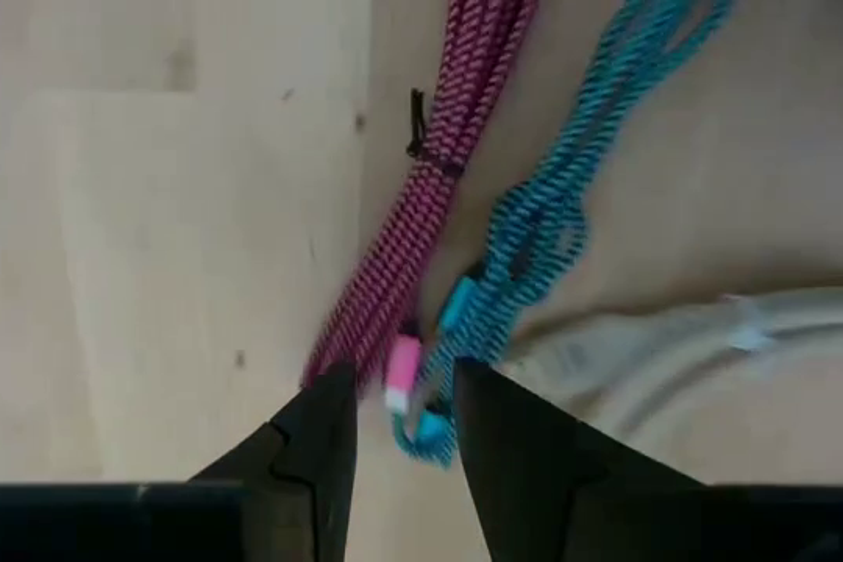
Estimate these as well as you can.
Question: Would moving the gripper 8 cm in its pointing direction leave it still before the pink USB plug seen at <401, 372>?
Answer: No.

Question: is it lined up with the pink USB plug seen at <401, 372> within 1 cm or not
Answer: No.

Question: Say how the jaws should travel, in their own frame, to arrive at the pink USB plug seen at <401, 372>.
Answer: 0.4 cm to the right, then 2.5 cm down, then 4.4 cm forward.

